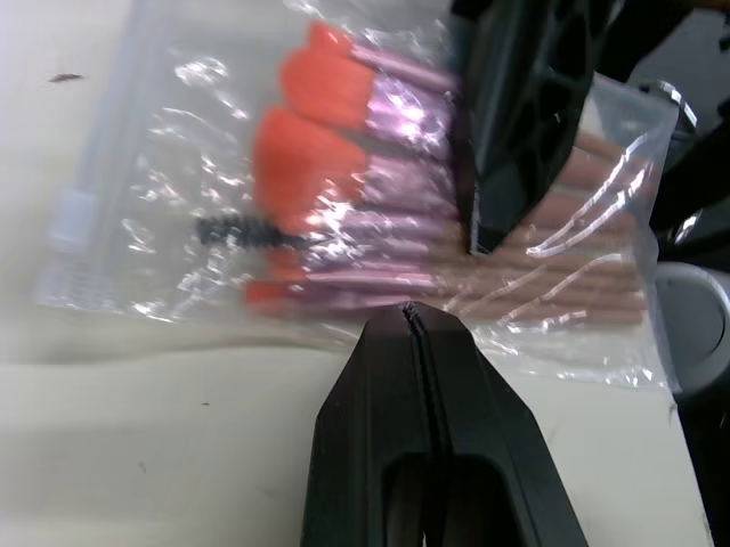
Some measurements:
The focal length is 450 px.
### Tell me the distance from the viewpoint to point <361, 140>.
10.9 cm

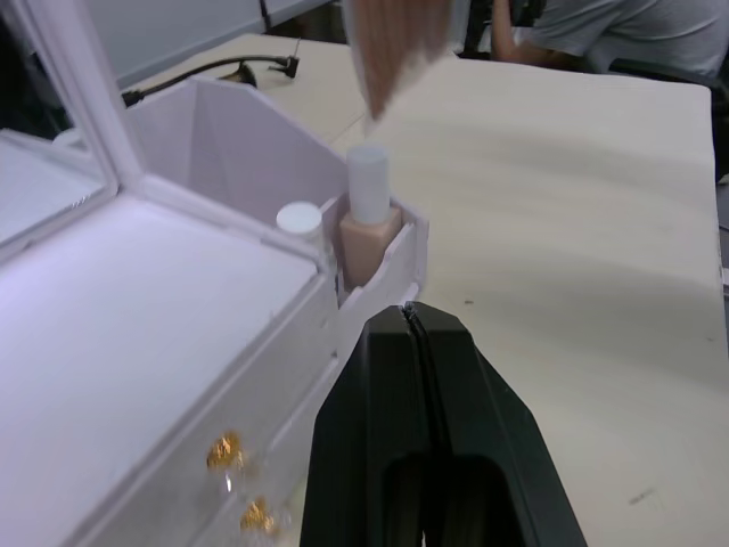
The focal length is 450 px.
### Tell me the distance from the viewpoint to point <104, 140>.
21.8 cm

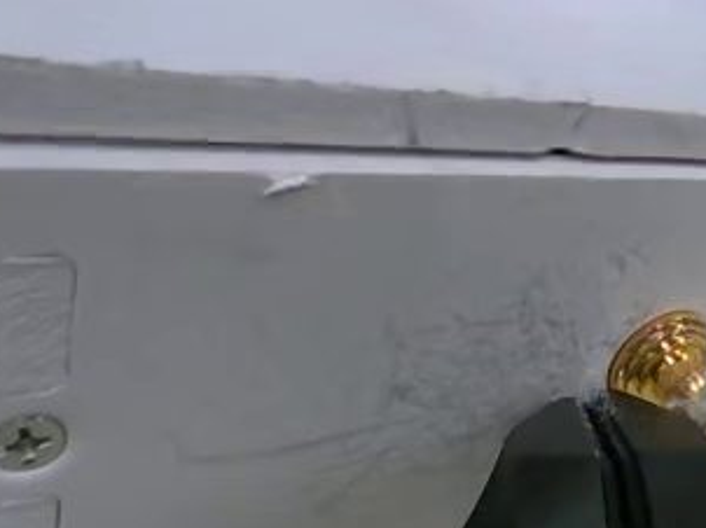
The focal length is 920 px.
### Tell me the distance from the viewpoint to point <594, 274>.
8.7 cm

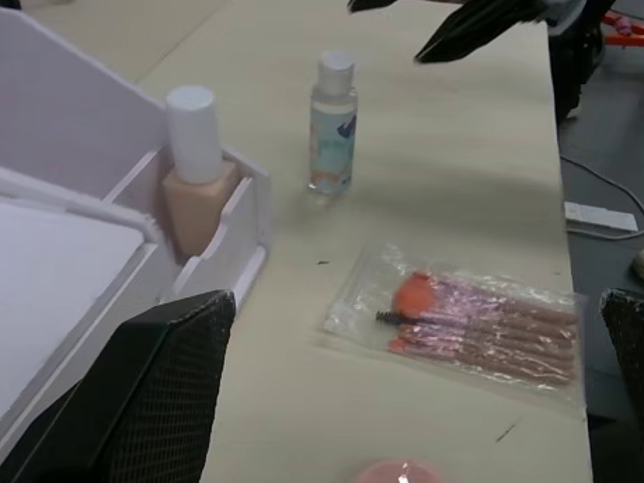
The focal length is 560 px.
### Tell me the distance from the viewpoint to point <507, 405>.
28.7 cm

